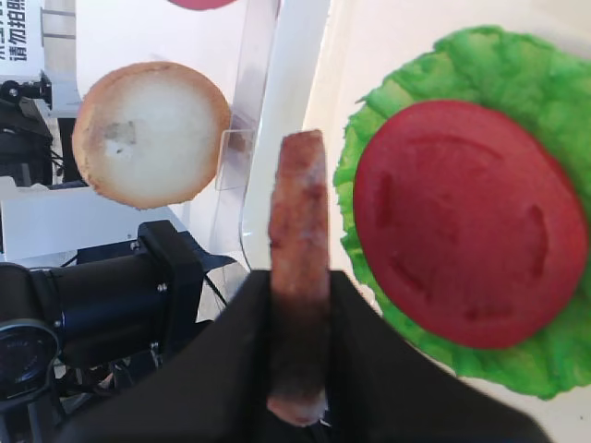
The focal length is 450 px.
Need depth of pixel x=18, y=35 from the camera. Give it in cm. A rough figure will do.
Roughly 251 centimetres
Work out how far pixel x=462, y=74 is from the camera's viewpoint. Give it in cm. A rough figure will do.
Roughly 15 centimetres
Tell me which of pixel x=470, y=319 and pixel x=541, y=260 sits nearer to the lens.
Pixel x=541, y=260
